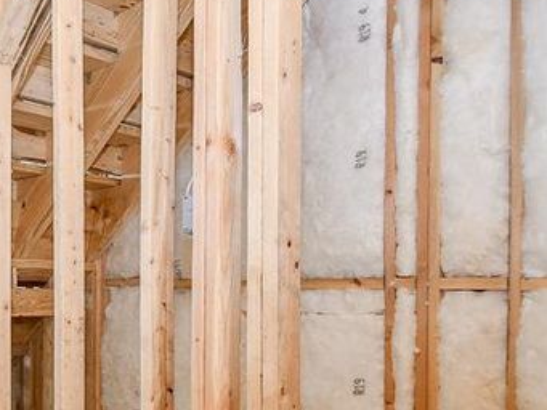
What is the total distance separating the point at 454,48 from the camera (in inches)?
110

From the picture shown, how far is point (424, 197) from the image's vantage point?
279 centimetres

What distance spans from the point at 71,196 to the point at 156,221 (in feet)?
1.62

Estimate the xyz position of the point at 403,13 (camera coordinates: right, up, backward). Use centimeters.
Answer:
(50, 77, -292)

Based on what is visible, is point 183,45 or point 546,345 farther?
point 183,45

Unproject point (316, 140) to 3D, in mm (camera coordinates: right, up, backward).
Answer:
(171, 281, -3096)

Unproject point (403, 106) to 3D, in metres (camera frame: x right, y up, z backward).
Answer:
(0.50, 0.39, -2.88)

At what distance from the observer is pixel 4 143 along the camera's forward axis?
2483mm

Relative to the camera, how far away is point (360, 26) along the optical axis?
3.03 meters

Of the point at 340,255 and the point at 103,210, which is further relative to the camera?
the point at 103,210

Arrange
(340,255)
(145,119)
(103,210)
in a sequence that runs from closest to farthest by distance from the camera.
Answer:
(145,119) → (340,255) → (103,210)

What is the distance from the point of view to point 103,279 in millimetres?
3914

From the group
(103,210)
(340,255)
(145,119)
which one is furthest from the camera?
(103,210)

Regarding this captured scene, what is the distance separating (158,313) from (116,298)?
7.06 ft

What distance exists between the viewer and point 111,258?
390 cm

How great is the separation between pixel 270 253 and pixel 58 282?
94 centimetres

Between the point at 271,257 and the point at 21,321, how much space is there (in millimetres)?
2895

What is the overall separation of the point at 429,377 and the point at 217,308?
1339 mm

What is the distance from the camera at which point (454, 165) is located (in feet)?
9.03

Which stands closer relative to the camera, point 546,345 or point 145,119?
point 145,119

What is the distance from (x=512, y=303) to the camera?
2.56 meters

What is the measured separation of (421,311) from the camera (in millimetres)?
2745

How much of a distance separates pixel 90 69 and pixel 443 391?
2.06m
